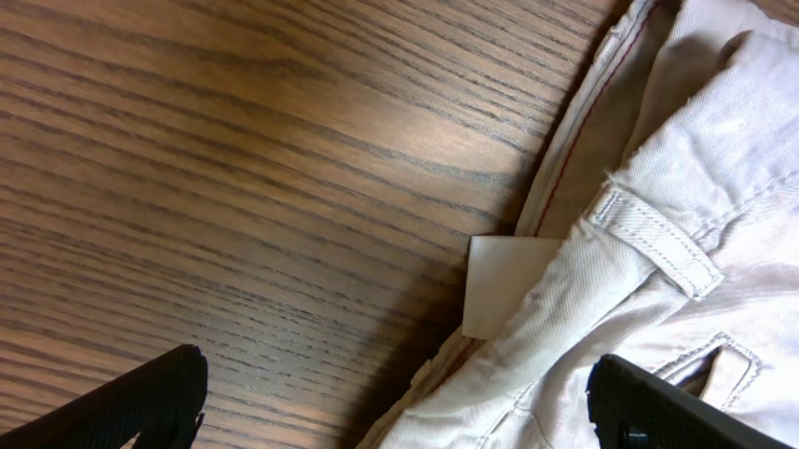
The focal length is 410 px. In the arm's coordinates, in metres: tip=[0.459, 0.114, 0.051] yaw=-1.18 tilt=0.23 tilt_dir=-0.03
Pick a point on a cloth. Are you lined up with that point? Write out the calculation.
Cloth: at (667, 288)
Going straight down, the gripper lands at: (385, 279)
Gap right in the image ~ 0.088 m
Gap up in the image ~ 0.006 m (measured in the arm's xy plane; from this camera angle, the point appears below the landing spot)
Image right, in the arm's axes = (cos(yaw), sin(yaw)) = (cos(-1.18), sin(-1.18)) = (0.381, -0.925)
Image up, in the arm's axes = (-sin(yaw), cos(yaw)) = (0.925, 0.381)
Move = gap right * image right + gap up * image up = 0.088 * (0.381, -0.925) + 0.006 * (0.925, 0.381) = (0.039, -0.079) m
Goal = tip + move = (0.459, 0.114) + (0.039, -0.079) = (0.498, 0.035) m
Length of the move = sqrt(0.039**2 + (-0.079)**2) = 0.088 m
Lined up (within 0.02 m)? 0.088 >= 0.02, so no
